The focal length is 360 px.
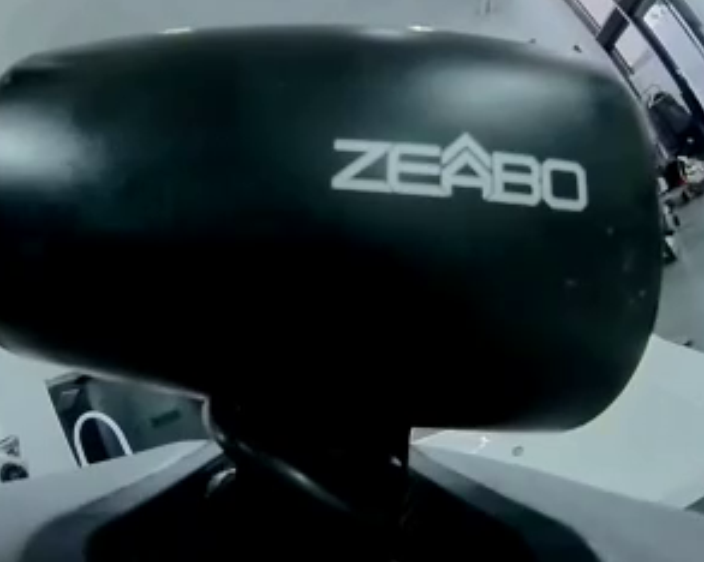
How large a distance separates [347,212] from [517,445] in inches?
25.98

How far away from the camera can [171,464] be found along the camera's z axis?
0.269ft

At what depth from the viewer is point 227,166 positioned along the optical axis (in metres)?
0.060

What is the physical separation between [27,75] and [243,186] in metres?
0.066

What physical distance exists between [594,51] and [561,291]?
640.1cm

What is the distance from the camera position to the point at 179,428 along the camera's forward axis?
3.991 feet

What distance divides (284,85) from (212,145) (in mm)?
17

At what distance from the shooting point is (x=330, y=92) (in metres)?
0.060

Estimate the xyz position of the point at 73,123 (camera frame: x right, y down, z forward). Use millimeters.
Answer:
(-57, -33, 59)

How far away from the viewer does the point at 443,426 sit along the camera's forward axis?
7.6cm

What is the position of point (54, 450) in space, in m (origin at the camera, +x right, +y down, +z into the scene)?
(-1.080, 0.645, 1.017)

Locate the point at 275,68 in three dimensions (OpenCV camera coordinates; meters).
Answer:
(-0.014, -0.040, 0.061)

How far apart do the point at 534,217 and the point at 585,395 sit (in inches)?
1.54

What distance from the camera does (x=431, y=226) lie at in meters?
0.060

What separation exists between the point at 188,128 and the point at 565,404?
3.67 inches

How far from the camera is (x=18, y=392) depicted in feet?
3.233

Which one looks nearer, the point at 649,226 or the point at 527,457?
the point at 649,226

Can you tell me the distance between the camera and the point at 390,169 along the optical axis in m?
0.060

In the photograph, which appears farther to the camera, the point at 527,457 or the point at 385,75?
the point at 527,457

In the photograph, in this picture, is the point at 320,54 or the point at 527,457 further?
the point at 527,457

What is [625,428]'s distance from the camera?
0.461 metres
